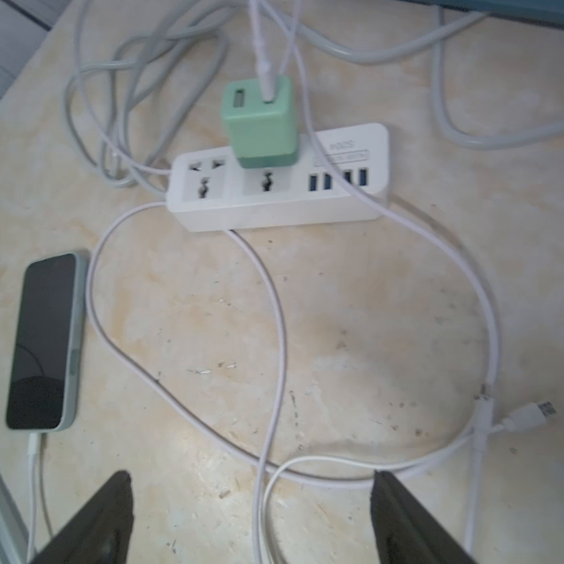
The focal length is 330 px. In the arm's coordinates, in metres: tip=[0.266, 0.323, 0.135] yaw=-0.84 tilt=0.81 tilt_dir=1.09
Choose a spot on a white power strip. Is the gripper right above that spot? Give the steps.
White power strip: at (277, 199)
Spot straight below the gripper: (322, 425)
Gap right in the image ≈ -0.019 m
Gap up in the image ≈ 0.134 m
Image right, in the arm's axes = (cos(yaw), sin(yaw)) = (cos(-0.84), sin(-0.84)) = (0.667, -0.745)
Image up, in the arm's axes = (-sin(yaw), cos(yaw)) = (0.745, 0.667)
Move = gap right · image right + gap up · image up = -0.019 · (0.667, -0.745) + 0.134 · (0.745, 0.667) = (0.087, 0.104) m
Goal = tip + move = (0.266, 0.323) + (0.087, 0.104) = (0.353, 0.427) m
Length of the move = √(0.087² + 0.104²) = 0.136 m
Lined up (within 0.02 m)? 0.136 ≥ 0.02, so no
